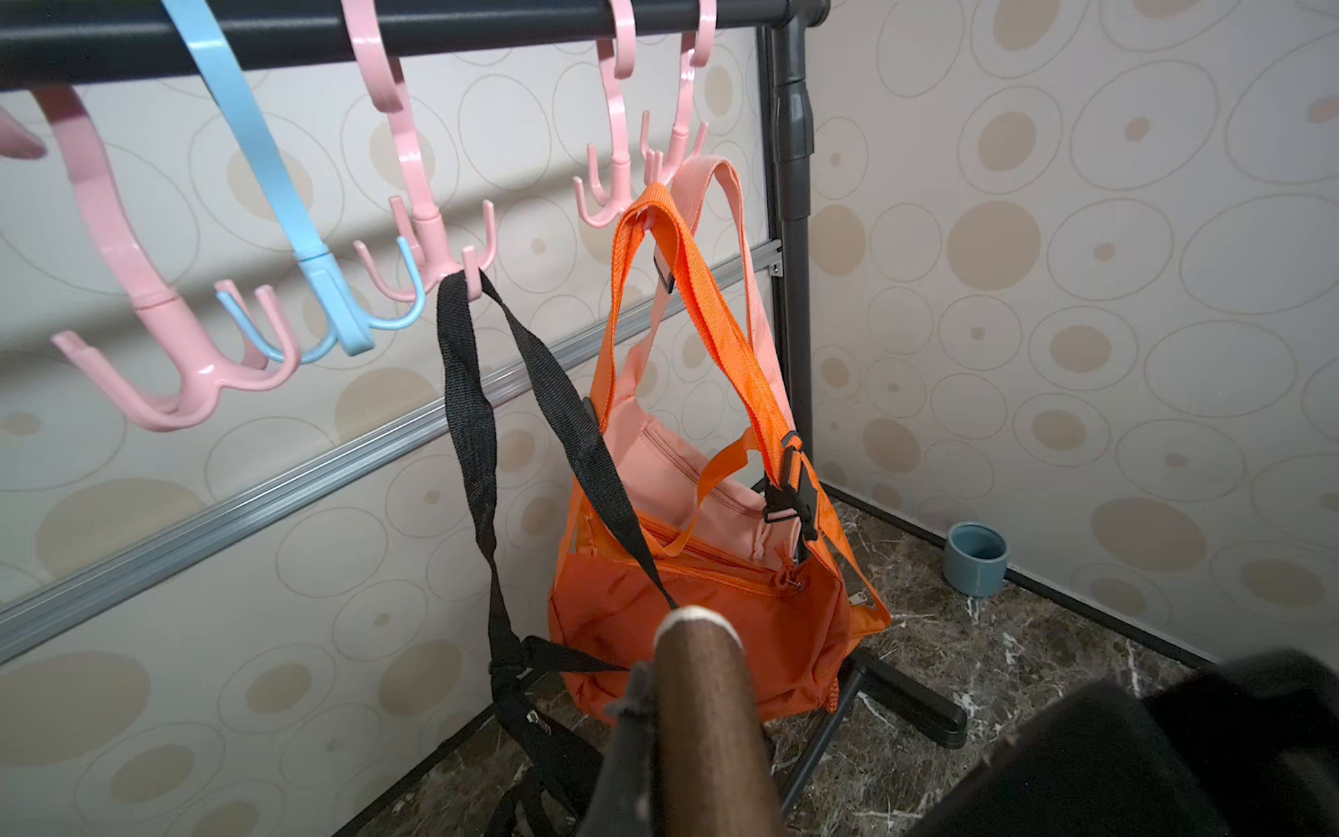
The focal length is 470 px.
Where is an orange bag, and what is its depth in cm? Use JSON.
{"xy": [722, 538], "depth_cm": 50.8}
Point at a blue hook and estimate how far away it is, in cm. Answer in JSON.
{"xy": [351, 321], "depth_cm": 18.5}
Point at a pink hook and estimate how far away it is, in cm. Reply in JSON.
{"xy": [206, 370], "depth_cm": 16.2}
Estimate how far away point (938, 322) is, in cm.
69.2
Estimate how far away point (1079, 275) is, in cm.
54.4
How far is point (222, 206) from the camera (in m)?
0.39
